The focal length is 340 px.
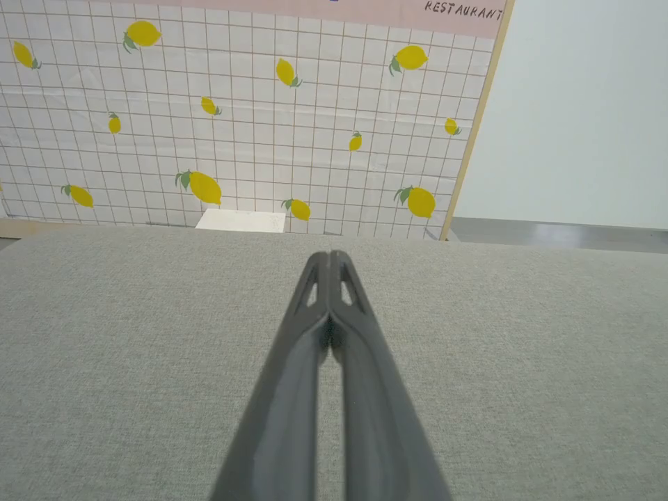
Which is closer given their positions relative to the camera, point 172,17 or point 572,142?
point 172,17

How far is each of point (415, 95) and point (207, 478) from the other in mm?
835

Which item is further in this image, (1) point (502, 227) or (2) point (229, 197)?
(1) point (502, 227)

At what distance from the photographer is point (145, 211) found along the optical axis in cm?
91.6

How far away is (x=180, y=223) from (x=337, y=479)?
894 mm

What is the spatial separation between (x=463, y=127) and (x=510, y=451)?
0.796m

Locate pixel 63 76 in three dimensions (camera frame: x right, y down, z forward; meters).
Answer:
(-0.619, -0.400, 0.708)

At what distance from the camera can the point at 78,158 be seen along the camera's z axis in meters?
0.816

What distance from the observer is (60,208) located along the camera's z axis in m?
0.889

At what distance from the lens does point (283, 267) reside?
14.25 inches

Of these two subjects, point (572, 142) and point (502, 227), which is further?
point (502, 227)

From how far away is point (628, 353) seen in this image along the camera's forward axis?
30.4 centimetres

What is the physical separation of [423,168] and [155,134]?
0.687 metres

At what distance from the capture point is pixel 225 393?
0.751ft

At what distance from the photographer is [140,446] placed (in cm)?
19.3

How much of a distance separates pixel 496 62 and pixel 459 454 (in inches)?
33.37

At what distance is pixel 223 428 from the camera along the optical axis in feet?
0.686

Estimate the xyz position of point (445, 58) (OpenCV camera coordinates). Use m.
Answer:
(0.253, -0.439, 0.764)

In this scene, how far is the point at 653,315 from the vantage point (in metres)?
0.356

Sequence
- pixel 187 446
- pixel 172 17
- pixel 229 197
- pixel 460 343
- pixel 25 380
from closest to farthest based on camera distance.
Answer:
pixel 187 446, pixel 25 380, pixel 460 343, pixel 172 17, pixel 229 197

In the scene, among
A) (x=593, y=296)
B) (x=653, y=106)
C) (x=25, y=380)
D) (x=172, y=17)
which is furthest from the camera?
(x=653, y=106)

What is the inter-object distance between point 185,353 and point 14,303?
0.186m

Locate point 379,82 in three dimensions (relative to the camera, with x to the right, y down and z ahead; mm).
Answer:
(104, -394, 782)
